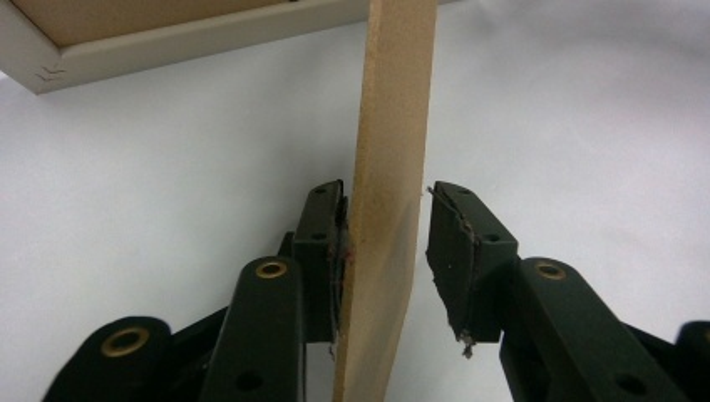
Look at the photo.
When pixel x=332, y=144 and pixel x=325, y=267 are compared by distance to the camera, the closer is pixel x=325, y=267.
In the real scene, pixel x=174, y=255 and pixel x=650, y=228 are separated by 19 centimetres, point to point.
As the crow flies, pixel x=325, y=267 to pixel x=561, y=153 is 15 centimetres.
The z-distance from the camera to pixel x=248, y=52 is 19 centimetres.
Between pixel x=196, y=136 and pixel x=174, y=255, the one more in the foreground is pixel x=174, y=255.
